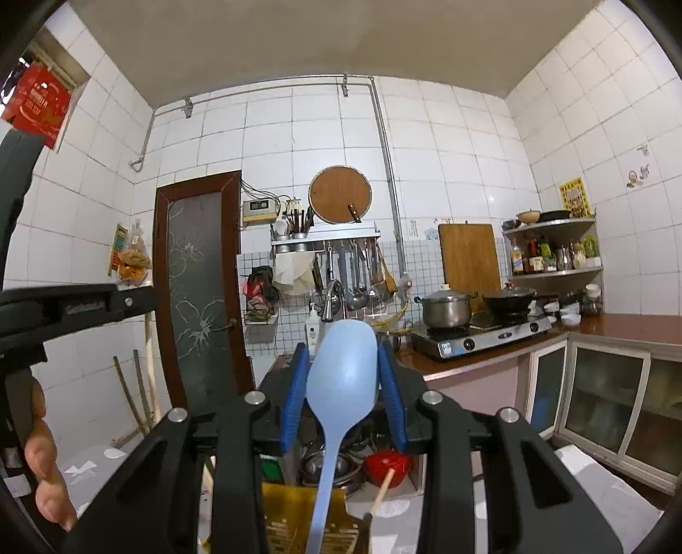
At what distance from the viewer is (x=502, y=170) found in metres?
1.631

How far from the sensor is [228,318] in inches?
55.87

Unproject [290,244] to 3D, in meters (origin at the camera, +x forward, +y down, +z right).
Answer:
(1.371, -0.188, -0.276)

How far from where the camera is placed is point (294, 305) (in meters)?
1.439

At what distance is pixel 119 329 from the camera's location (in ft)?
3.959

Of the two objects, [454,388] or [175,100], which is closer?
[454,388]

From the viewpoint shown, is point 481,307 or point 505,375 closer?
point 505,375

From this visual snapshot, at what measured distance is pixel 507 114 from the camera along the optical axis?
1694mm

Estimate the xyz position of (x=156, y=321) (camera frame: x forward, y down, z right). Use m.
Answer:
(1.375, 0.270, -1.202)

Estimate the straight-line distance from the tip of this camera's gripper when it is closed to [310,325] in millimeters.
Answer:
1287

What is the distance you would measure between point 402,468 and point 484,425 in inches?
48.02

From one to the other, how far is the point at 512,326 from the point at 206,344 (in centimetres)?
168.0

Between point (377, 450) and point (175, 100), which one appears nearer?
point (377, 450)

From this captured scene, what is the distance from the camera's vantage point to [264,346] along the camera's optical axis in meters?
1.421

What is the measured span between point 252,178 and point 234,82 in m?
0.896

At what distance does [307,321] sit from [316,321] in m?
0.051

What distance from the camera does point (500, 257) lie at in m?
1.570

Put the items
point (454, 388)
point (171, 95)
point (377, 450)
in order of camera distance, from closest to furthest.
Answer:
point (454, 388)
point (377, 450)
point (171, 95)

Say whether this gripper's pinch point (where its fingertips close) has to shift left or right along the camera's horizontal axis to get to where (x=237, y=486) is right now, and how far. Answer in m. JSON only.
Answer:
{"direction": "left", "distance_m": 0.025}

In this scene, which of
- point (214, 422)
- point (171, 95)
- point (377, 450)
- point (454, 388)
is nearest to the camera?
point (214, 422)

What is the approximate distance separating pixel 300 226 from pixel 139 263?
1.082 meters

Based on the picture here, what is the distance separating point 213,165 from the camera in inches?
57.03

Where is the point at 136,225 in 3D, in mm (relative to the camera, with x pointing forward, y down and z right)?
(1370, -375, -1412)

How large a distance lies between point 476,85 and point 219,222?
2341mm

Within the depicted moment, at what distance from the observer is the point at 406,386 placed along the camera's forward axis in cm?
8.3

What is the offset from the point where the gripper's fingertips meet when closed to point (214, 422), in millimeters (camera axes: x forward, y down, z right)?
(-66, 6, -39)

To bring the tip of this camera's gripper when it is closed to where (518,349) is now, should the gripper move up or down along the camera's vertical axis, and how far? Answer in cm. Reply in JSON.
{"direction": "down", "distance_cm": 27.6}
